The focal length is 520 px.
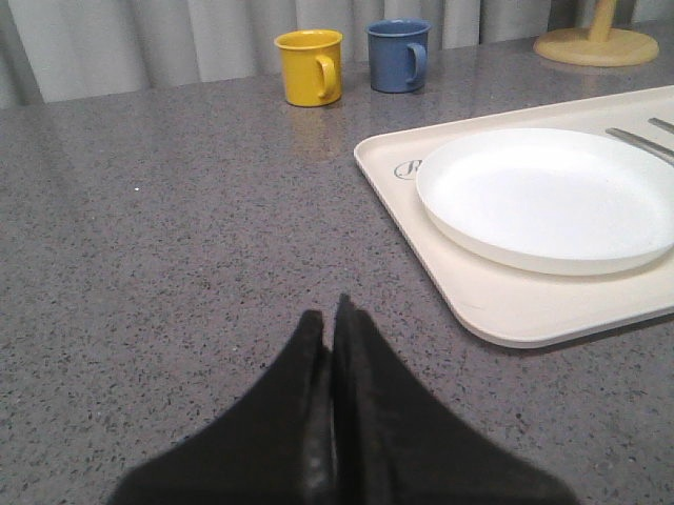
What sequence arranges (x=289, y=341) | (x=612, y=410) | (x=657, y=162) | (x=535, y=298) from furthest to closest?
(x=657, y=162) > (x=535, y=298) > (x=612, y=410) > (x=289, y=341)

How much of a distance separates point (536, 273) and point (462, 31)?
0.540 m

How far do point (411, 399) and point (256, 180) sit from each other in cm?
38.8

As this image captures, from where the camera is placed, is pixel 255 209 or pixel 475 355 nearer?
pixel 475 355

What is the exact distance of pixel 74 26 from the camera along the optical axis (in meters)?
0.628

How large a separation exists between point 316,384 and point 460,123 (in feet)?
1.445

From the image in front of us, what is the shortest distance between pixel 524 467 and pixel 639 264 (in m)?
0.292

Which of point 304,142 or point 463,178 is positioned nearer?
point 463,178

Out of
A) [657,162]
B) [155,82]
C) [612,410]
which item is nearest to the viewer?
[612,410]

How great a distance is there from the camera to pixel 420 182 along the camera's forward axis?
15.40 inches

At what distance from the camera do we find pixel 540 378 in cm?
25.6

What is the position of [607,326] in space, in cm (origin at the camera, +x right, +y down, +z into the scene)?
(14.0, 5.1, 27.0)

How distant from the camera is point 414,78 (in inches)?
23.58

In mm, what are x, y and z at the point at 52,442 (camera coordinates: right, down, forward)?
(-134, 100, 244)

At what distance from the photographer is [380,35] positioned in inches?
23.21

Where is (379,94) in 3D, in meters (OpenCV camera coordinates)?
(0.050, -0.162, 0.620)

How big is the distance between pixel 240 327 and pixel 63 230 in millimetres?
195

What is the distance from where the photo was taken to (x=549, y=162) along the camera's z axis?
1.424 feet

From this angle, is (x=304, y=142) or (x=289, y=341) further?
(x=304, y=142)

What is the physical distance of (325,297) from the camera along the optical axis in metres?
0.316

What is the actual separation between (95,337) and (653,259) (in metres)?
0.333

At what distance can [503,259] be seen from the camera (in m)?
0.321

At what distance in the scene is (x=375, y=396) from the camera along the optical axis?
0.263ft
